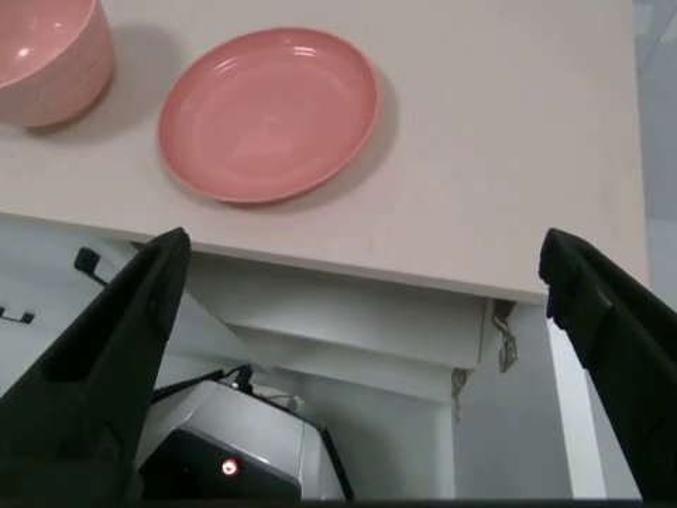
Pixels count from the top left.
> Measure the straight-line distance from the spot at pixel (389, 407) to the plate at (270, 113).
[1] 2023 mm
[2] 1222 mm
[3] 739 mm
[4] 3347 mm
[3]
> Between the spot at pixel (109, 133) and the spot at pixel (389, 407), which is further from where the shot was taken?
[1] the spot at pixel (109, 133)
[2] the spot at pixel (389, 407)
[2]
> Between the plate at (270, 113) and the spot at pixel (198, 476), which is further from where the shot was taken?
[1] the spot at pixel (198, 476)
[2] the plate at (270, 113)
[1]
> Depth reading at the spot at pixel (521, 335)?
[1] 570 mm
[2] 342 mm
[2]
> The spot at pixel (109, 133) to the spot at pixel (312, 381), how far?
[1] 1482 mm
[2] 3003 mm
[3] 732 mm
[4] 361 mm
[3]
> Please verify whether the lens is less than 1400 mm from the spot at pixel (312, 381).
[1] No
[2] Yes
[2]
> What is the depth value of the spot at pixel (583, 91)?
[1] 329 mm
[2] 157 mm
[1]
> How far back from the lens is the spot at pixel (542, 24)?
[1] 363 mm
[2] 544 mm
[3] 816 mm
[1]
